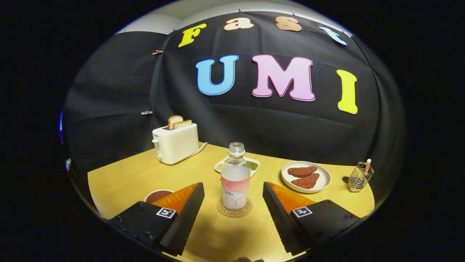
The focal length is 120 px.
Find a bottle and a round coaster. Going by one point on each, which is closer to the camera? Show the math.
Bottle: pixel (235, 178), depth ≈ 19.1 cm
Round coaster: pixel (235, 213), depth ≈ 22.1 cm
Compare the depths: 19.1 < 22.1
Closer: bottle
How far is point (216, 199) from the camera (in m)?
0.281
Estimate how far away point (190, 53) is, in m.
0.659
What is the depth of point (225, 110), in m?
0.680
